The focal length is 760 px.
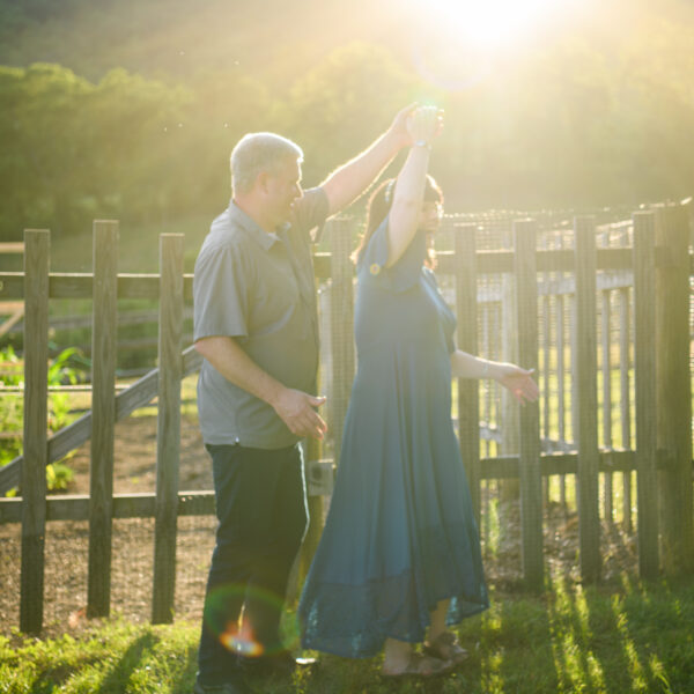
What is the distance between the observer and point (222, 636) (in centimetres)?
268

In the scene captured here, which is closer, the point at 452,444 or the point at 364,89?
the point at 452,444

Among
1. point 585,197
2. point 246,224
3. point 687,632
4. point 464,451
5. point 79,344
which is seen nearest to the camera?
point 246,224

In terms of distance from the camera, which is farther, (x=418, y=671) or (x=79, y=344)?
(x=79, y=344)

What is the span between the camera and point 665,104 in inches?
1410

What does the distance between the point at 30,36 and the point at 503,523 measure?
7765cm

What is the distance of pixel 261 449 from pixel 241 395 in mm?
205

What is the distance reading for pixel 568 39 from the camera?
1849 inches

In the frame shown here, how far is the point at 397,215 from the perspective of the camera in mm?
2666

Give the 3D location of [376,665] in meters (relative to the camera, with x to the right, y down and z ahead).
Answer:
(0.12, 1.26, 3.00)

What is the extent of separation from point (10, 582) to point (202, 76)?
5573 cm

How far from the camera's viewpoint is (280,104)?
44.2 meters

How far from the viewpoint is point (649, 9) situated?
58938 millimetres

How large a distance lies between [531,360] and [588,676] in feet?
4.92

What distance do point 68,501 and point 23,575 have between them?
0.38 m

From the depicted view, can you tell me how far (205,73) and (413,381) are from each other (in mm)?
57295

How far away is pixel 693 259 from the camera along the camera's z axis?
3.99 meters

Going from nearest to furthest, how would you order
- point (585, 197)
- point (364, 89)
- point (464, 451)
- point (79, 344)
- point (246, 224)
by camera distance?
point (246, 224) < point (464, 451) < point (79, 344) < point (585, 197) < point (364, 89)

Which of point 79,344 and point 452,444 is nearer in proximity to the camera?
point 452,444

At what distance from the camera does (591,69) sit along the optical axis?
1687 inches

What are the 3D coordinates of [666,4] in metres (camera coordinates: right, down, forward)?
(26.07, -27.95, 61.75)

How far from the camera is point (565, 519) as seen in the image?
5.04m

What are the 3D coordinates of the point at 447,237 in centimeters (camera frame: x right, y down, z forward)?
(73, -80, 556)
